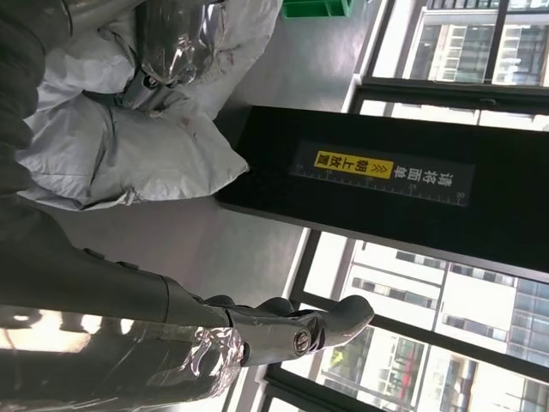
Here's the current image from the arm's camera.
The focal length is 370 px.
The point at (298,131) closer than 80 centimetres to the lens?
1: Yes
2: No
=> 1
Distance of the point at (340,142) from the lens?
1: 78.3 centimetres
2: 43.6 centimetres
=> 2
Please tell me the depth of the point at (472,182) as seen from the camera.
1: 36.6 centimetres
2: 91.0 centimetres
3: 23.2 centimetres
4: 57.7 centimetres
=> 1
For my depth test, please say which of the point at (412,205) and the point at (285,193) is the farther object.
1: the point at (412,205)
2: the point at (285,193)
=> 2
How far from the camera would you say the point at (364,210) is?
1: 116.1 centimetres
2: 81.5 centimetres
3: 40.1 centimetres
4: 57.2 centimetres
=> 3
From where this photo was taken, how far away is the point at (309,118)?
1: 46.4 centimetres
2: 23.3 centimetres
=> 1
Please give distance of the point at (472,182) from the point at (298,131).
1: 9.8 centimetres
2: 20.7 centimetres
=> 2
